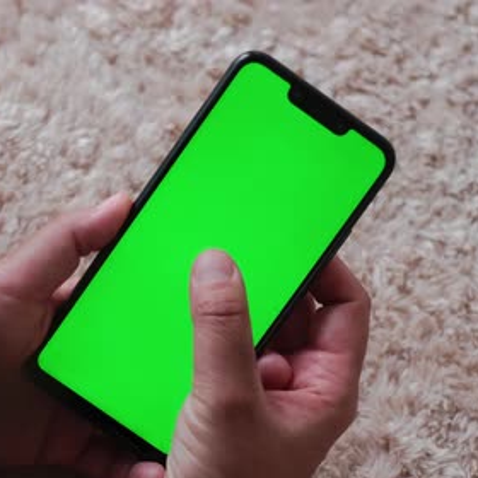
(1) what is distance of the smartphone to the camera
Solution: About 455 mm
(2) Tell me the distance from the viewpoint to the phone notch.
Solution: About 448 mm
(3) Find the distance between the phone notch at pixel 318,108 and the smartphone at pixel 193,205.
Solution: About 56 mm
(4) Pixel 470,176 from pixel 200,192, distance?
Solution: About 127 mm
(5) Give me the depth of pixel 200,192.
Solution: About 454 mm
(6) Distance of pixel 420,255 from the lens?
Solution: About 504 mm
